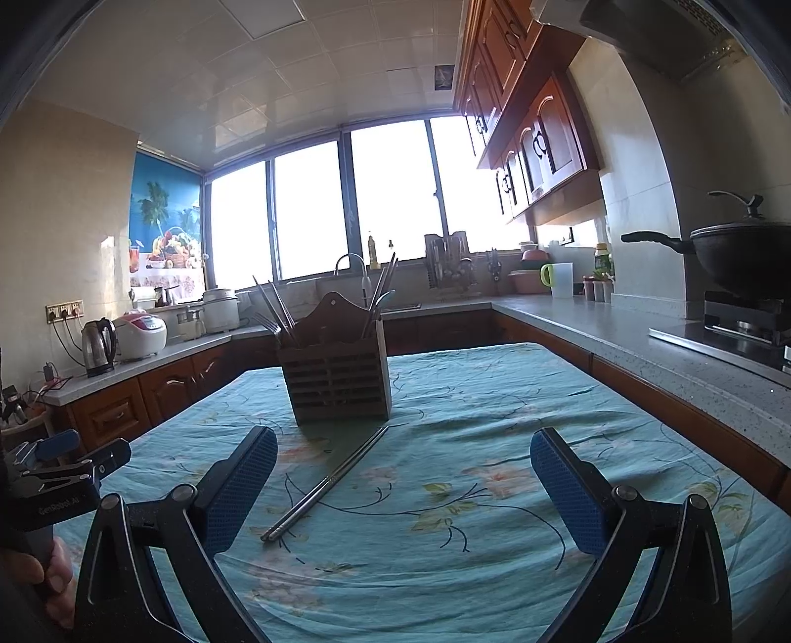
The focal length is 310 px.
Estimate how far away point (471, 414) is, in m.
0.38
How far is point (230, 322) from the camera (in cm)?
184.0
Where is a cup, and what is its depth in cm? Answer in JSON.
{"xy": [556, 275], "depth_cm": 122.1}
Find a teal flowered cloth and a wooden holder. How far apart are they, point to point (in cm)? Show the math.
Teal flowered cloth: pixel (443, 539), depth ≈ 18.4 cm
Wooden holder: pixel (336, 376), depth ≈ 40.5 cm
Gap across the image ≈ 15.1 cm
Depth gap = 40.5 - 18.4 = 22.1 cm
Distance = √(gap across the image² + depth gap²) = √(15.1² + 22.1²) = 26.8 cm
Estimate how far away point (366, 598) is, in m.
0.14
